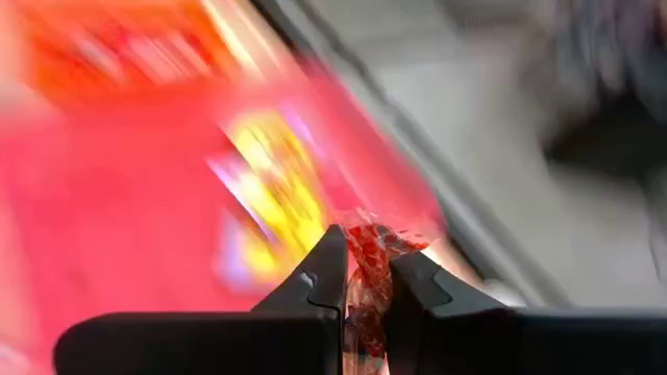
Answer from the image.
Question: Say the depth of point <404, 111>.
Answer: approx. 1.878 meters

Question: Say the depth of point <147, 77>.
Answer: approx. 0.304 meters

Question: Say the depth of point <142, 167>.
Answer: approx. 0.280 meters

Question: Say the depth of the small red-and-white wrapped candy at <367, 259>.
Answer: approx. 0.087 meters

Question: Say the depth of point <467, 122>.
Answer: approx. 2.034 meters

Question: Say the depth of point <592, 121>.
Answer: approx. 1.844 meters

